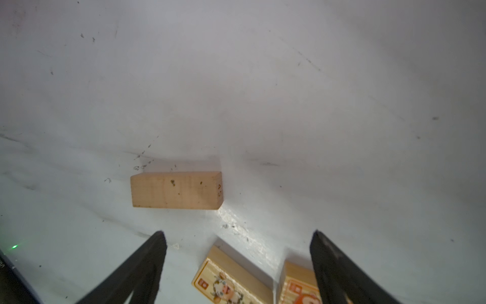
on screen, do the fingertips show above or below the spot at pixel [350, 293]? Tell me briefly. The fingertips appear above the spot at pixel [350, 293] in the photo.
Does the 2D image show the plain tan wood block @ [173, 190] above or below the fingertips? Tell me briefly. The plain tan wood block @ [173, 190] appears above the fingertips in the 2D image.
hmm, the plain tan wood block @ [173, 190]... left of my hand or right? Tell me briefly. The answer is left.
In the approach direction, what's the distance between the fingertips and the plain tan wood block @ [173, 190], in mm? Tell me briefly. 42 mm.
